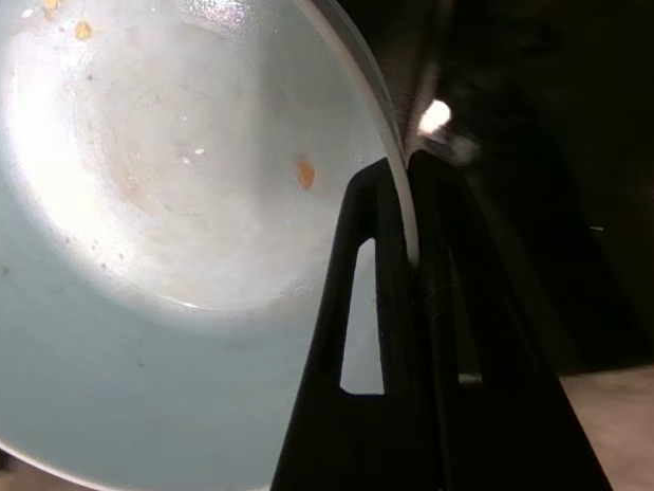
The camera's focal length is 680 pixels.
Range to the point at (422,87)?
21.3 cm
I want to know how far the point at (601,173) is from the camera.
22.0 cm
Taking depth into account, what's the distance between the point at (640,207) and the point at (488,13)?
8.4 cm
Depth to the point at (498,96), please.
21.2 cm
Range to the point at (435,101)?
21.5 cm
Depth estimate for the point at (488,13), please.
20.1 cm
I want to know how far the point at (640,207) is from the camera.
22.4 cm
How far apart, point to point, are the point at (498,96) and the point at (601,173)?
4.4 cm
